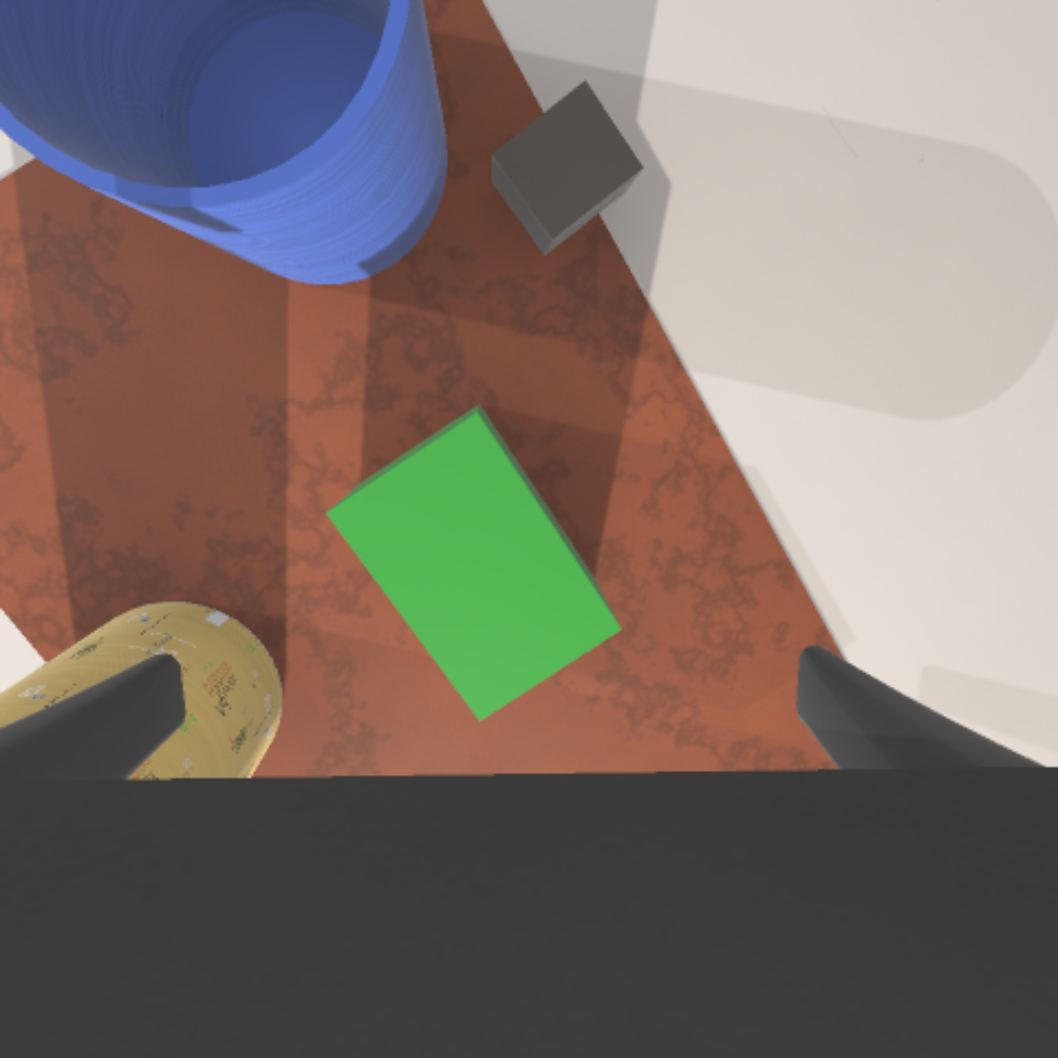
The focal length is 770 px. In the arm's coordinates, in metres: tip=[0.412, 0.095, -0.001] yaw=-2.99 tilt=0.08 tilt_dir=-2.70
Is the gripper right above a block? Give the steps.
Block: pixel (477, 563)
Where the gripper would land: (489, 579)
Offset right in the picture ≈ -0.002 m
Offset up in the picture ≈ 0.004 m
Picture right, in the arm's axes = (cos(yaw), sin(yaw)) = (cos(-2.99), sin(-2.99)) = (-0.989, -0.151)
Picture up, in the arm's axes = (-sin(yaw), cos(yaw)) = (0.151, -0.989)
Move = offset right * picture right + offset up * picture up = -0.002 * (-0.989, -0.151) + 0.004 * (0.151, -0.989) = (0.003, -0.004) m
Goal = tip + move = (0.412, 0.095) + (0.003, -0.004) = (0.415, 0.091) m
Distance to move = sqrt(0.003^2 + (-0.004)^2) = 0.005 m
Lined up (within 0.02 m)? 0.005 < 0.02, so yes
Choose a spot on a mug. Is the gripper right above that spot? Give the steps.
Mug: pixel (210, 113)
Where the gripper would land: (489, 579)
Offset right in the picture ≈ -0.077 m
Offset up in the picture ≈ 0.127 m
Picture right, in the arm's axes = (cos(yaw), sin(yaw)) = (cos(-2.99), sin(-2.99)) = (-0.989, -0.151)
Picture up, in the arm's axes = (-sin(yaw), cos(yaw)) = (0.151, -0.989)
Move = offset right * picture right + offset up * picture up = -0.077 * (-0.989, -0.151) + 0.127 * (0.151, -0.989) = (0.095, -0.114) m
Goal = tip + move = (0.412, 0.095) + (0.095, -0.114) = (0.507, -0.019) m
Distance to move = sqrt(0.095^2 + (-0.114)^2) = 0.148 m
Lined up (within 0.02 m)? 0.148 >= 0.02, so no
